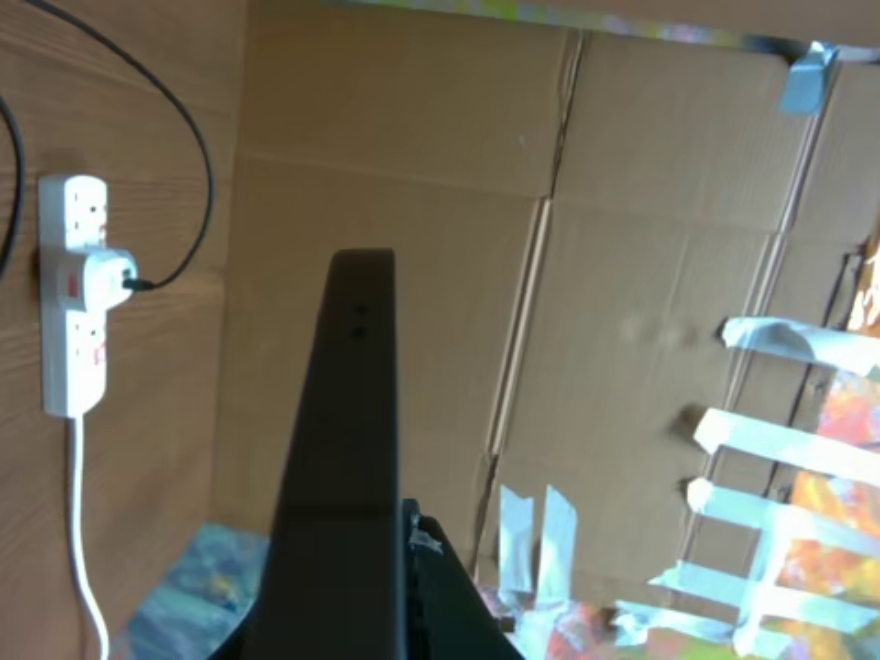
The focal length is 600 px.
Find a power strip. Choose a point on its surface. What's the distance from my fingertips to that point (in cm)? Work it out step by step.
Where the fingertips would meet: pixel (373, 542), depth ≈ 9.5 cm
Power strip: pixel (87, 272), depth ≈ 46.2 cm
Forward = object depth − fingertip depth = 46.2 − 9.5 = 36.7 cm
Right of the fingertips ≈ -22.7 cm
Down from the fingertips ≈ -8.0 cm
Distance = √(forward² + right² + down²) = √(36.7² + (-22.7)² + (-8.0)²) = 43.9 cm
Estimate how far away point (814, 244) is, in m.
0.791
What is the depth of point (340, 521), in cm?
7.0
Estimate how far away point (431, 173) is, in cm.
83.1
